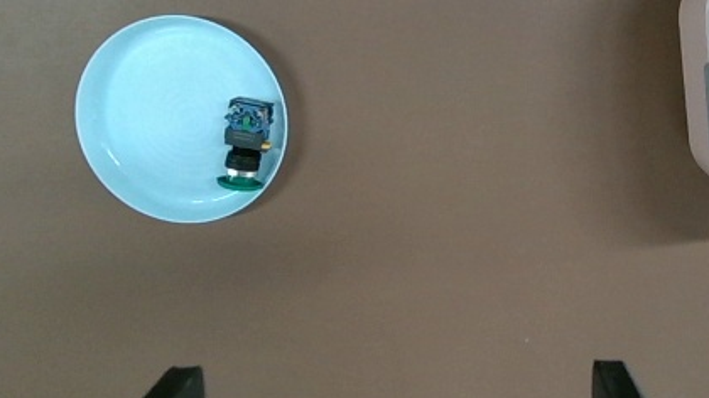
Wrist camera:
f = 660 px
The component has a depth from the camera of 56.1 cm.
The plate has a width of 18.7 cm.
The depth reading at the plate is 58.6 cm.
